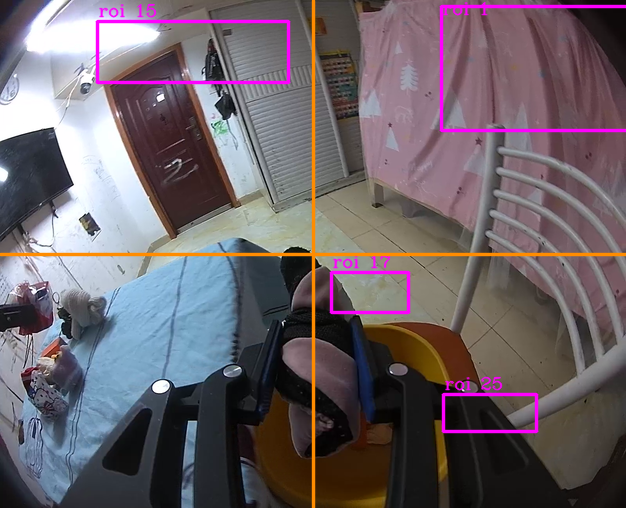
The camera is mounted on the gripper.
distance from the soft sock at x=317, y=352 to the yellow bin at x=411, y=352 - 23.9 cm
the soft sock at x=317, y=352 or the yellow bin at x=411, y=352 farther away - the yellow bin
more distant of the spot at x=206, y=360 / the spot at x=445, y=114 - the spot at x=445, y=114
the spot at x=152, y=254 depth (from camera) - 227.4 cm
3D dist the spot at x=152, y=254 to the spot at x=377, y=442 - 280.5 cm
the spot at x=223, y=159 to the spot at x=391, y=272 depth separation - 97.1 cm
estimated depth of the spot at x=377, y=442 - 29.6 cm
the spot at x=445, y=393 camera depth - 6.7 cm
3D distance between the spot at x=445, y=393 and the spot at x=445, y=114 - 126.5 cm
